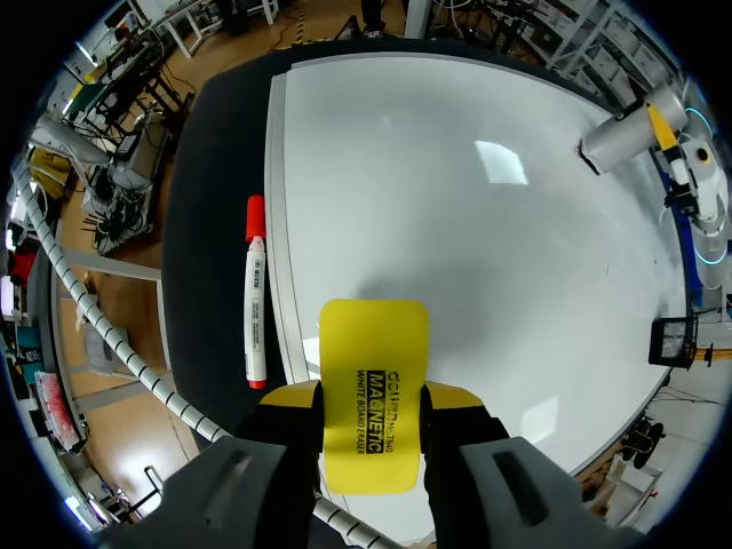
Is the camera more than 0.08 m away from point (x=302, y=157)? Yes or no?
Yes.
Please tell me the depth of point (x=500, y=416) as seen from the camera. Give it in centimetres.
Maybe 16.0 cm.
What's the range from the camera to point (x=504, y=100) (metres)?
That's 0.199 m.
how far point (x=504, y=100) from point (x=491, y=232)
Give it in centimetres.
Looks like 19.4 cm.
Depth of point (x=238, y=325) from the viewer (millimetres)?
The depth is 166 mm.
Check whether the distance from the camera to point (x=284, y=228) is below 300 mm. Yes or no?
Yes.
